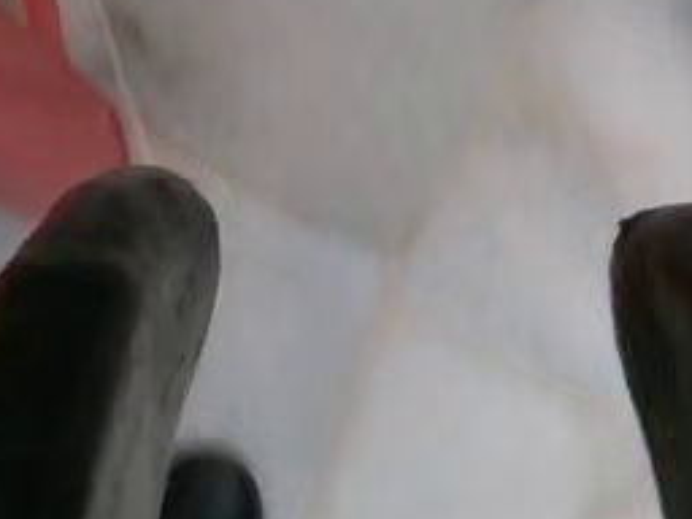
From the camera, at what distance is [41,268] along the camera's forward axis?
0.073 metres

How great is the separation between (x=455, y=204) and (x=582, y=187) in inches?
3.12

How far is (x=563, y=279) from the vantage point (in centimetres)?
66.4

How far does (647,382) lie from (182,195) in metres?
0.043

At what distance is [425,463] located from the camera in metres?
0.657

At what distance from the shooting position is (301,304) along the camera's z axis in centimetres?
65.8

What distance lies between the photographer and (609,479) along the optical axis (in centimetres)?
66.0

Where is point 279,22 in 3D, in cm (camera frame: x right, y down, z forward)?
(-4.2, -14.8, 66.3)

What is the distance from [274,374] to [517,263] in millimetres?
162

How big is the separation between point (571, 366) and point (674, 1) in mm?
237

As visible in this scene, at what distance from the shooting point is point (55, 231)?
0.262 feet

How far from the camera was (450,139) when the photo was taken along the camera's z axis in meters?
0.664

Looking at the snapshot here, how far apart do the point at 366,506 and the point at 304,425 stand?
2.36 inches

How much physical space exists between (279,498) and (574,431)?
180mm

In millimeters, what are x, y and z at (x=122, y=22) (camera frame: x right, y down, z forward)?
(-139, -147, 659)

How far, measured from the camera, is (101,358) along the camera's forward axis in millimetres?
68

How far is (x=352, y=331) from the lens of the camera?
0.658 m

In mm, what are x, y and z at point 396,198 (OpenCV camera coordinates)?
(29, -38, 662)
